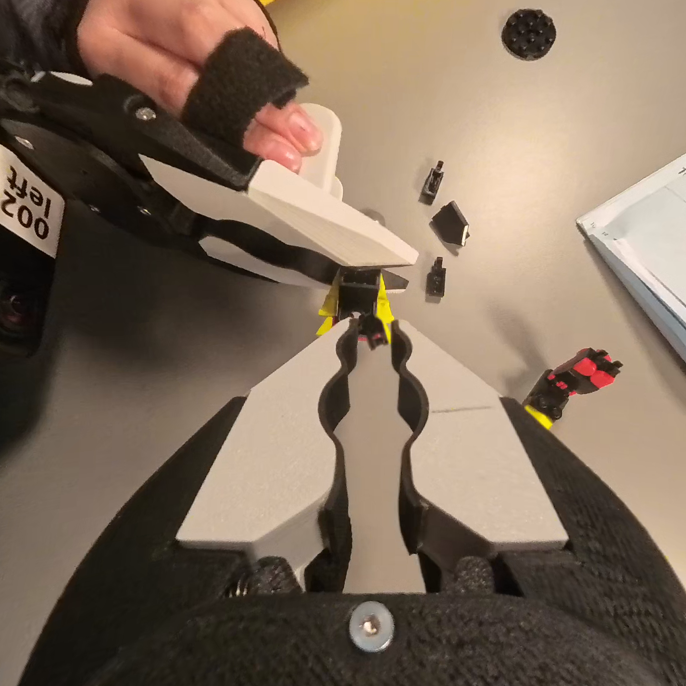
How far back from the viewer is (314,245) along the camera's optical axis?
0.147 metres

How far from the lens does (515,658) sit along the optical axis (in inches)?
1.72

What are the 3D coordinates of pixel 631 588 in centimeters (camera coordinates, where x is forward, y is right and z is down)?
(5.2, 4.3, 3.7)

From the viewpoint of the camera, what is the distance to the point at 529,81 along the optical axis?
0.235 meters

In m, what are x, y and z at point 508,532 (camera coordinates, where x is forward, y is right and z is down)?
(0.062, 0.028, 0.032)

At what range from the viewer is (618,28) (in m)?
0.239

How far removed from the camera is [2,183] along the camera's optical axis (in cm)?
16.3

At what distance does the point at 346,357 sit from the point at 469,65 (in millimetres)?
225

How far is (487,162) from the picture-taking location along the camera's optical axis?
22.7 cm

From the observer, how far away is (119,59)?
0.148m

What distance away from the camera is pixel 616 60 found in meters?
0.235

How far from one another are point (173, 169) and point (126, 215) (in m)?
0.062

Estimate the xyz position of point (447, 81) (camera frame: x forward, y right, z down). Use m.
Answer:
(0.238, 0.066, -0.159)

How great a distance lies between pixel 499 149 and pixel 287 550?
245 mm

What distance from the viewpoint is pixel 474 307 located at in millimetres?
212

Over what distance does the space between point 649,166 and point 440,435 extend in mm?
249

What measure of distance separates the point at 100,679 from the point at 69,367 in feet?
0.678

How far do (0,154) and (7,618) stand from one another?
0.685ft
